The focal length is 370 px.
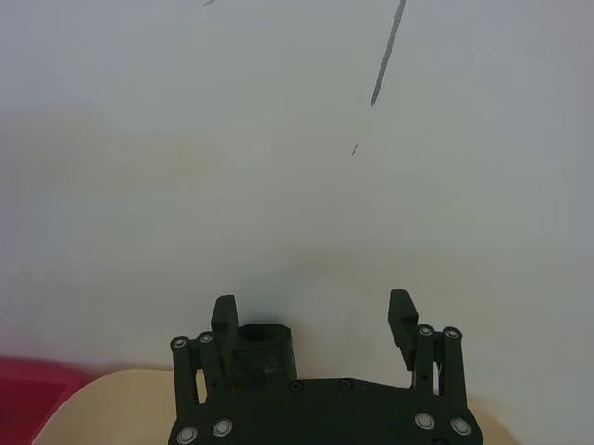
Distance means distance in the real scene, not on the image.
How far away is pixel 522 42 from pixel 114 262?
0.872 ft

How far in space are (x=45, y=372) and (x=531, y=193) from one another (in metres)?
0.39

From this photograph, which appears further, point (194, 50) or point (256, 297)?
point (256, 297)

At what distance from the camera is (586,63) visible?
0.530 ft

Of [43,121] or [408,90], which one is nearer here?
[408,90]

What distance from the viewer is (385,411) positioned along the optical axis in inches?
4.01

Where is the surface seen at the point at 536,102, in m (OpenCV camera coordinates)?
(0.115, -0.057, 0.172)

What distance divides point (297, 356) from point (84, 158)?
8.08 inches

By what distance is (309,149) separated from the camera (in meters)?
0.19

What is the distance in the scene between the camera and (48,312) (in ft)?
0.95

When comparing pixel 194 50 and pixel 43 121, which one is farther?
pixel 43 121

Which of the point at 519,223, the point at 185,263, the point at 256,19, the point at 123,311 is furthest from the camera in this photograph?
the point at 123,311

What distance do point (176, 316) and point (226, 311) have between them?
135 mm

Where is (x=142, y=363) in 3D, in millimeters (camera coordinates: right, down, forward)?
(-132, 123, 316)

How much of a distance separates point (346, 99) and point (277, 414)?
14.1cm

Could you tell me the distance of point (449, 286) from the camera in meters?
0.24

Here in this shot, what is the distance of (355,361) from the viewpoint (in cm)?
28.7

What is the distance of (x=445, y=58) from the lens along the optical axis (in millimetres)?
165

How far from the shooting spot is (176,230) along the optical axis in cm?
23.1

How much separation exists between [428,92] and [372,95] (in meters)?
0.03

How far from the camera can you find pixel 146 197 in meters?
0.22

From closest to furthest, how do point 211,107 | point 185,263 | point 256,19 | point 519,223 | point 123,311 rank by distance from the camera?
1. point 256,19
2. point 211,107
3. point 519,223
4. point 185,263
5. point 123,311

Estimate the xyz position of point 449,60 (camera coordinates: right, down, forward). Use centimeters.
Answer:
(7.1, -7.4, 16.5)
